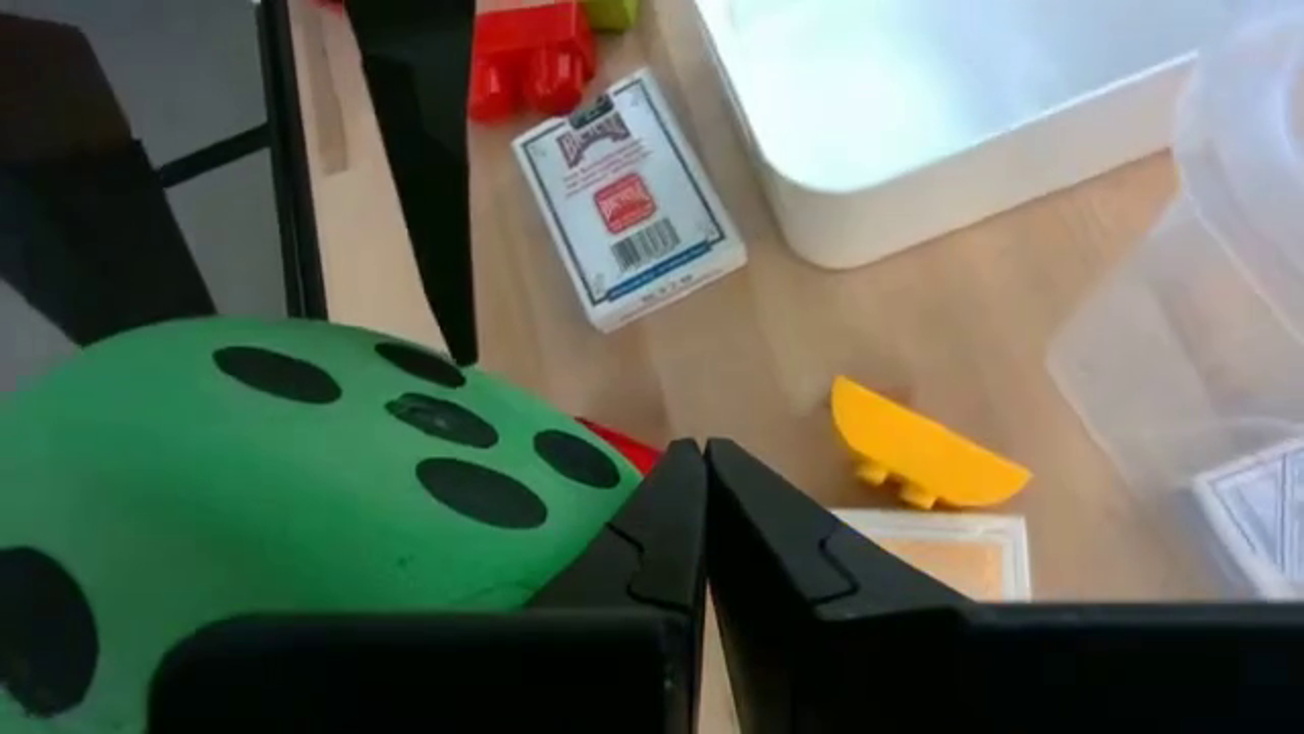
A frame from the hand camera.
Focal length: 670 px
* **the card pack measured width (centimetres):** 6.6
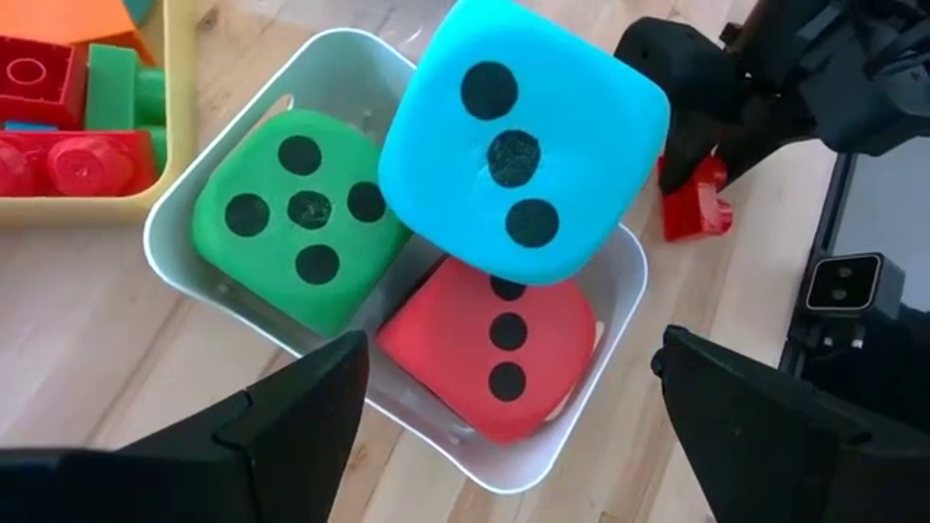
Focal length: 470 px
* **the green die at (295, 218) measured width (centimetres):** 7.9
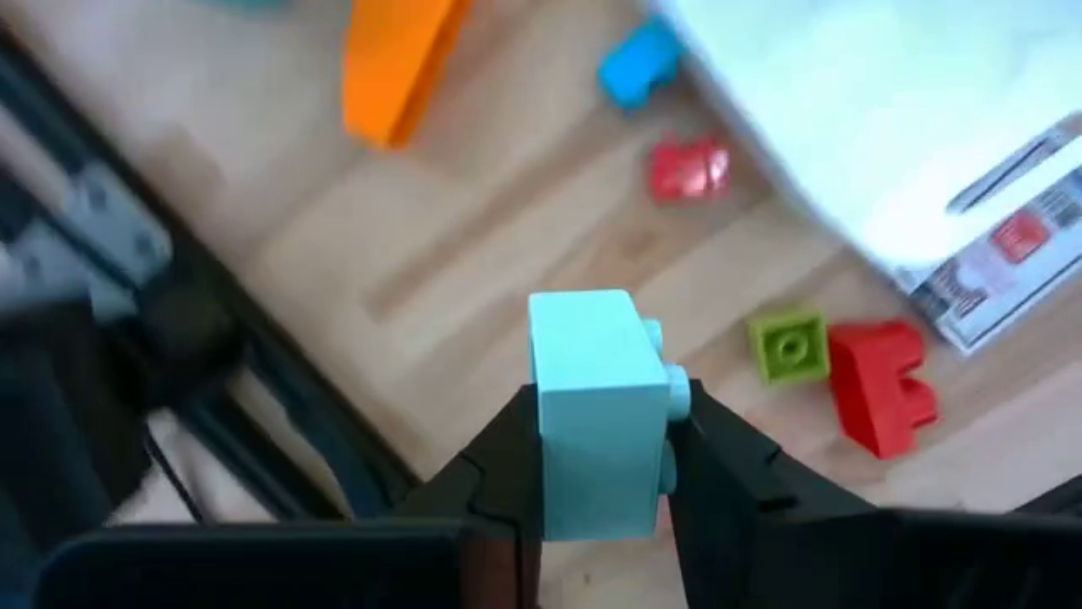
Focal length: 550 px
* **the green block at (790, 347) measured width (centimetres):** 3.5
